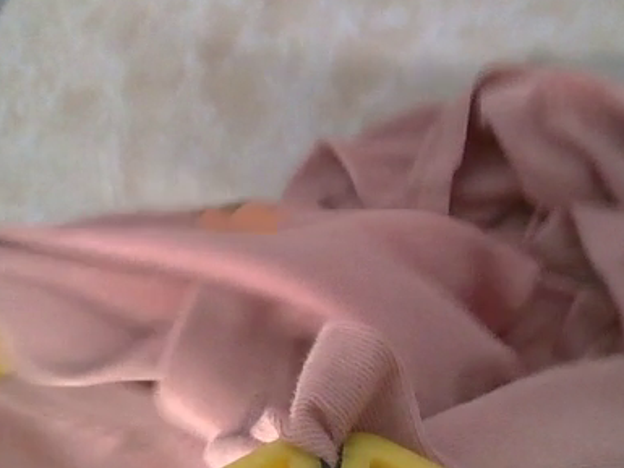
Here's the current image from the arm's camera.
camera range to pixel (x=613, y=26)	0.32 metres
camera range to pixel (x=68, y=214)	0.48 metres
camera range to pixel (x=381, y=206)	0.32 metres
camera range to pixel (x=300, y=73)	0.42 metres
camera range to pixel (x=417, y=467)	0.08 metres
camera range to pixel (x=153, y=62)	0.50 metres
